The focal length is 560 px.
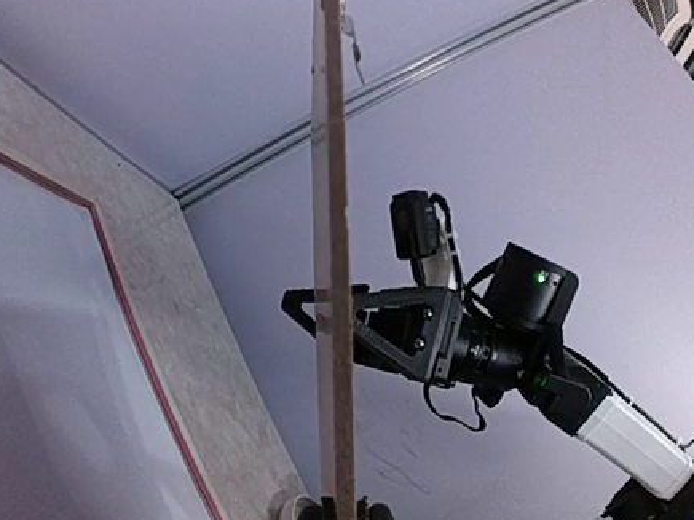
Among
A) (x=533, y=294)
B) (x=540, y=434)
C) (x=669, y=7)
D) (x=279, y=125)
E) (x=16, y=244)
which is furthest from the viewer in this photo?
(x=669, y=7)

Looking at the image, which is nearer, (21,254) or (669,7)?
(21,254)

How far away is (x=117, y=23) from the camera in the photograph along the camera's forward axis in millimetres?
568

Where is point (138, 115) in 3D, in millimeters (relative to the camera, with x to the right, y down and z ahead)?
(-291, -201, 732)

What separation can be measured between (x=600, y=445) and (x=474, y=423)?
1.153 feet

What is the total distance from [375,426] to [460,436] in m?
0.130

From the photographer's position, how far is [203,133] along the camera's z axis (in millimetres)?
851

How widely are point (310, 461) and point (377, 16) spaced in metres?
0.682

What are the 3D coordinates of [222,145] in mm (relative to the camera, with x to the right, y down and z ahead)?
(-207, -189, 911)

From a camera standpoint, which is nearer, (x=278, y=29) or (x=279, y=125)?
(x=278, y=29)

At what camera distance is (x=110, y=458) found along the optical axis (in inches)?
14.10

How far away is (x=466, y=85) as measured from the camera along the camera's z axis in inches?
37.61

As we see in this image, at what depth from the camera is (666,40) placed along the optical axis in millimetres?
2313

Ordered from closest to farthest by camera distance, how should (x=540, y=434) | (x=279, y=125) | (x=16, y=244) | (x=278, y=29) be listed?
1. (x=16, y=244)
2. (x=278, y=29)
3. (x=540, y=434)
4. (x=279, y=125)

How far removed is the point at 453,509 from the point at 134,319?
56.7 centimetres

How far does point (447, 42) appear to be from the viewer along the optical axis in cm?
94.0

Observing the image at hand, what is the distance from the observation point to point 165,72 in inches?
26.86

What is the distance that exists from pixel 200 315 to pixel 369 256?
0.991ft

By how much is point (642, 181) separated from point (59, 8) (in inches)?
35.47

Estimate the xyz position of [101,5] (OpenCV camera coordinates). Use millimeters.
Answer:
(-267, -276, 531)

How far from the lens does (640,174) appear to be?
875 millimetres

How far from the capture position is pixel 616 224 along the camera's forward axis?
0.866 metres
